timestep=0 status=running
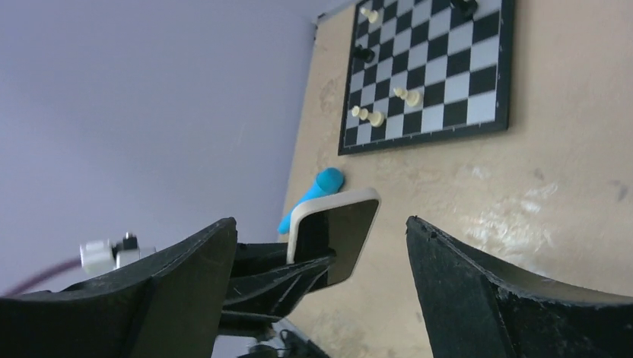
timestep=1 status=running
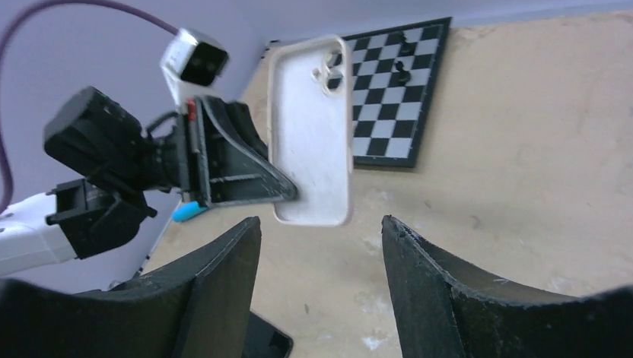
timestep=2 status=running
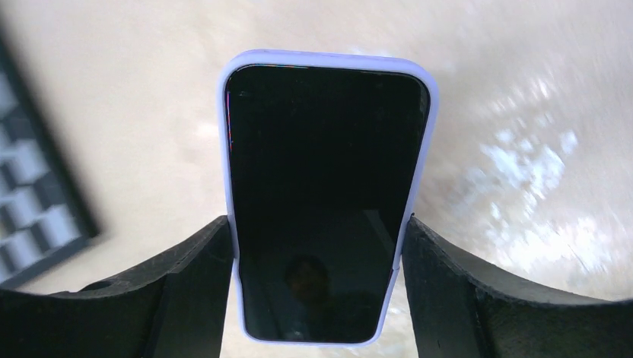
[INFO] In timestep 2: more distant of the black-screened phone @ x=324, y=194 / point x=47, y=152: Point x=47, y=152
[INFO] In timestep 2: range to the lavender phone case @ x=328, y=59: 10 centimeters
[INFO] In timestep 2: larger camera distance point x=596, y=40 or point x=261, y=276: Point x=596, y=40
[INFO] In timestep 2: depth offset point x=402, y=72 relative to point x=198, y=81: -16 centimeters
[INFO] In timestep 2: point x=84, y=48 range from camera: 31 centimeters
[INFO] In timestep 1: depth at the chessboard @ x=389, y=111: 57 centimeters
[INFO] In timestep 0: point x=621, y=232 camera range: 29 centimeters
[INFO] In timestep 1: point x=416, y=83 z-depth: 56 centimeters
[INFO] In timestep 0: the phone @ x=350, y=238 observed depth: 29 centimeters
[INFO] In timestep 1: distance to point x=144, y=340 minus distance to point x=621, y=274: -28 centimeters
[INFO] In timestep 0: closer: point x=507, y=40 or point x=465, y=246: Point x=465, y=246
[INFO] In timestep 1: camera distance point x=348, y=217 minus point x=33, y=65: -32 centimeters
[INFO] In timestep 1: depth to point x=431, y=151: 51 centimeters
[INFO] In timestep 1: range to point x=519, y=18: 55 centimeters
